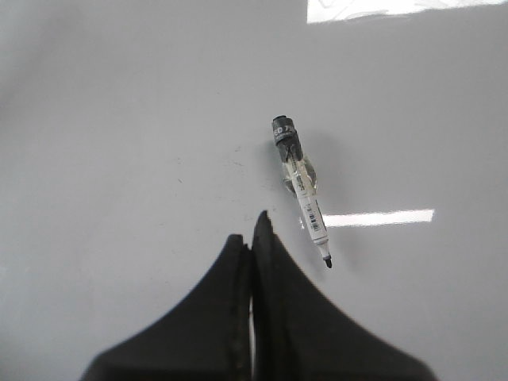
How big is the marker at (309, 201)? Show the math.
Physical size ≈ 12.9 cm
Opposite edges: (278, 117), (330, 257)
Size in pixels = √((330 − 278)² + (257 − 117)²) = 149 px
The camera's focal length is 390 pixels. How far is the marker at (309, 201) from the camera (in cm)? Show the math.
Distance from the camera = focal length × physical size / size in pixels = 390 × 12.9 / 149 = 33.8 cm
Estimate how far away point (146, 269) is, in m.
0.352
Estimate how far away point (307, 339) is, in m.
0.064
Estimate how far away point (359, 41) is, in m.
0.384
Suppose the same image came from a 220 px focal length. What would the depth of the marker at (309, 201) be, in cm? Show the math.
Distance from the camera = focal length × physical size / size in pixels = 220 × 12.9 / 149 = 19.0 cm
